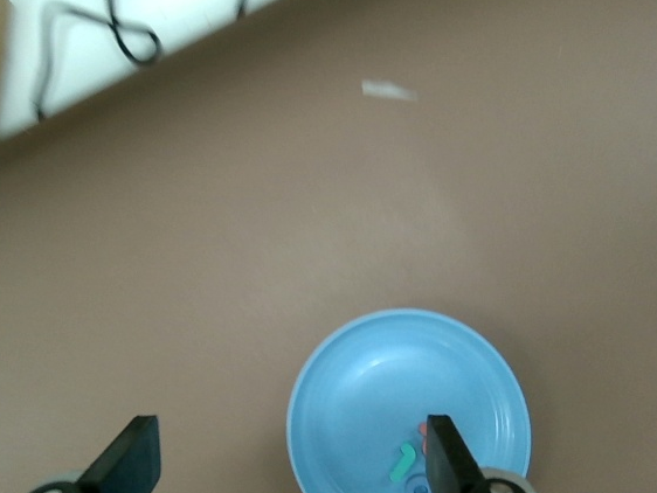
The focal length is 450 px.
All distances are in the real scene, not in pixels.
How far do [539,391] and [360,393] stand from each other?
0.505ft

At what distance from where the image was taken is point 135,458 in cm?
12.9

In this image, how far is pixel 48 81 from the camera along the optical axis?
471 mm

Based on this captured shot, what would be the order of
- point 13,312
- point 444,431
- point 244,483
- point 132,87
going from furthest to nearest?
point 132,87
point 13,312
point 244,483
point 444,431

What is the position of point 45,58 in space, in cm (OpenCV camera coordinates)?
(-30.0, -19.8, 47.4)

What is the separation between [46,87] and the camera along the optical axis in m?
0.470

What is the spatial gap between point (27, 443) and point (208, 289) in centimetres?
21.9

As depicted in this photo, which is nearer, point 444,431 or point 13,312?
point 444,431

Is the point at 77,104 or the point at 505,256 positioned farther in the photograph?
the point at 77,104

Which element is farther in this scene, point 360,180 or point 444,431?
point 360,180

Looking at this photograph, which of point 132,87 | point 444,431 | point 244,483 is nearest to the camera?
point 444,431

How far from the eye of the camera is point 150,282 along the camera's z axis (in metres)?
0.428

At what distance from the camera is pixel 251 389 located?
1.325 ft

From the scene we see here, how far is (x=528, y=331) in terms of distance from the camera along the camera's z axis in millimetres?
398

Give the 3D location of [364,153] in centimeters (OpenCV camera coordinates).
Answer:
(3.4, -8.9, 43.6)

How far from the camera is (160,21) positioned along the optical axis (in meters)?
0.475

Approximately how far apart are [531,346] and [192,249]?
12.63 inches

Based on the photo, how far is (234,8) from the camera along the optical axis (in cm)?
47.1

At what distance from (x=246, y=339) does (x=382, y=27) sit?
33.5 cm

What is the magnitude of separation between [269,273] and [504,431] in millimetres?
244

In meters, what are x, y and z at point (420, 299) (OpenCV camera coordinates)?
(0.083, 0.048, 0.409)

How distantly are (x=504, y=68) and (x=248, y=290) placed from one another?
1.068 ft

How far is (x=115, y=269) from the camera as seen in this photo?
1.417ft
